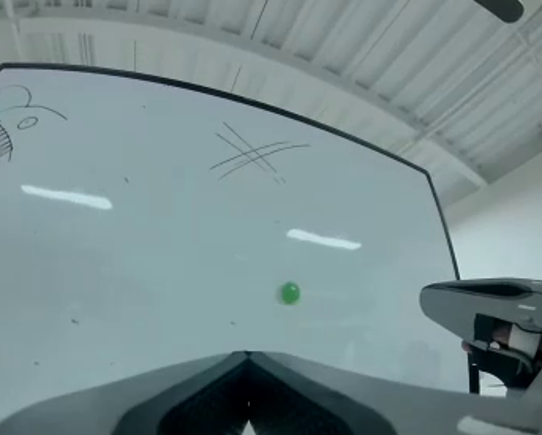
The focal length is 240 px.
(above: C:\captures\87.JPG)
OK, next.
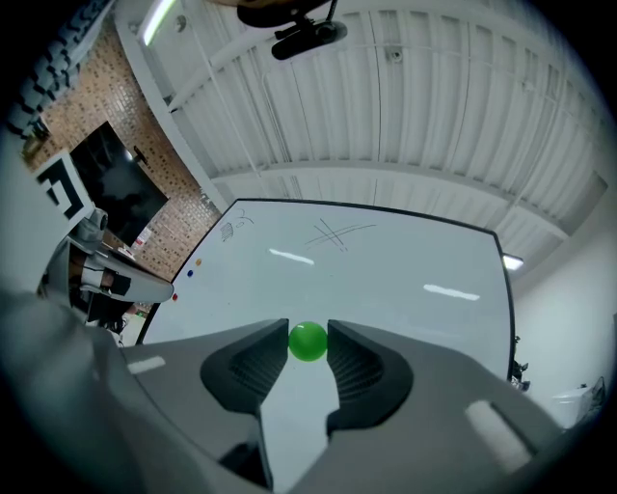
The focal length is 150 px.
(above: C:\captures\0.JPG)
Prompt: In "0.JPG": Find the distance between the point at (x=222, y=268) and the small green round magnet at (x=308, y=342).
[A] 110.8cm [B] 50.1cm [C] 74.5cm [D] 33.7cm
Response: B

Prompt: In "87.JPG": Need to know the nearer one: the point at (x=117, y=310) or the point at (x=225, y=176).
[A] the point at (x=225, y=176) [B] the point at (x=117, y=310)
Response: B

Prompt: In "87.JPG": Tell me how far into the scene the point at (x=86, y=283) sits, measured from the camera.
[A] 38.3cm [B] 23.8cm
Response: B

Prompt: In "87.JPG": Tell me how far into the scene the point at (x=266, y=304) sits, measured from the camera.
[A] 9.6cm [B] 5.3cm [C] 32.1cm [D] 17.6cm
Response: C

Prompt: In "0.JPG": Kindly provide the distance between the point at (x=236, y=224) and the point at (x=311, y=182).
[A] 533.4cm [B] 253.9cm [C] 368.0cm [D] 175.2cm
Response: D

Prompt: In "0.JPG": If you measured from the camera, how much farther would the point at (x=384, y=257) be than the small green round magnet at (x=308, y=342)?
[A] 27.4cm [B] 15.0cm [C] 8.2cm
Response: A

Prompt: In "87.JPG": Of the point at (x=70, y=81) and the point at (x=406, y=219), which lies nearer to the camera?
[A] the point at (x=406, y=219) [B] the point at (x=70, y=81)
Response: B

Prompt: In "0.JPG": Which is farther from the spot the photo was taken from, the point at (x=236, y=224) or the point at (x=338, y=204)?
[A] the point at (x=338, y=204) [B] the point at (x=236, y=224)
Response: B

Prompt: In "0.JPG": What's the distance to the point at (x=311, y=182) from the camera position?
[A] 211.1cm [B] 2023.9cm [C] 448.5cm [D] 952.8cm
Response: A

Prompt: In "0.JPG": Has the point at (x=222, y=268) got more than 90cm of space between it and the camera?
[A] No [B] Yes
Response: A

